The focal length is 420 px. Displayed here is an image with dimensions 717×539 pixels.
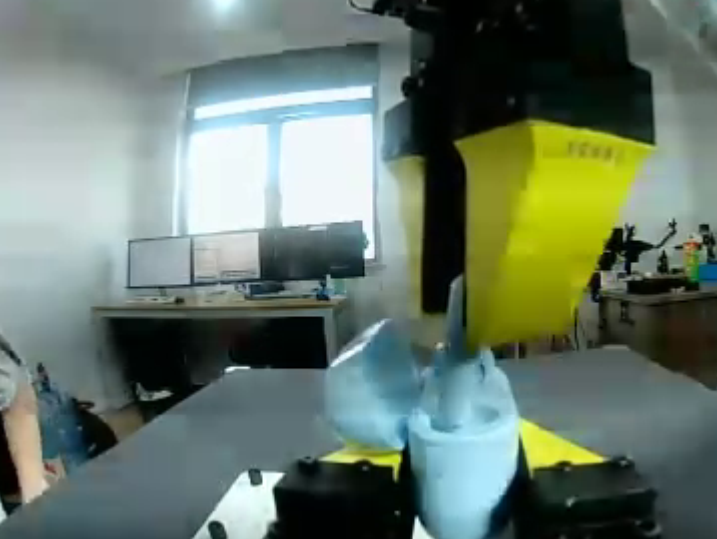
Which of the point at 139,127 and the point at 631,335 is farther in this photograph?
the point at 139,127

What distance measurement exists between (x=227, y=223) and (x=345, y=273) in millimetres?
1135

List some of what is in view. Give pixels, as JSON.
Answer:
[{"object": "case", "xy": [453, 465]}, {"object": "slim pale blue earbud", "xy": [453, 313]}]

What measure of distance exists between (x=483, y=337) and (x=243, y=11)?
299.9cm

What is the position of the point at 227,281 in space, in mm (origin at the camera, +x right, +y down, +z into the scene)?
(-847, 77, 2615)

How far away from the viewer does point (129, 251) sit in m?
2.690

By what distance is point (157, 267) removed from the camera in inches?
104.61

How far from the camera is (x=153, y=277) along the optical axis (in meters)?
2.655

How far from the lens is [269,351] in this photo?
6.610ft

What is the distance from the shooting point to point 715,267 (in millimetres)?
1406

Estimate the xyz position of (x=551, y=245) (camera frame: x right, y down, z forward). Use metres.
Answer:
(0.028, -0.004, 0.057)

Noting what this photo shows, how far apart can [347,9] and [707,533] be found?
9.698 ft

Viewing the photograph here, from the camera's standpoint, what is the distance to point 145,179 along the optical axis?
3.010m

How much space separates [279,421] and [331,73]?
9.569ft

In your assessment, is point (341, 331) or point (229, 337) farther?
point (229, 337)

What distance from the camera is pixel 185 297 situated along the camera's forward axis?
2.588 meters

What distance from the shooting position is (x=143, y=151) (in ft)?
9.724

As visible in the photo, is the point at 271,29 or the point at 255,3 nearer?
the point at 255,3
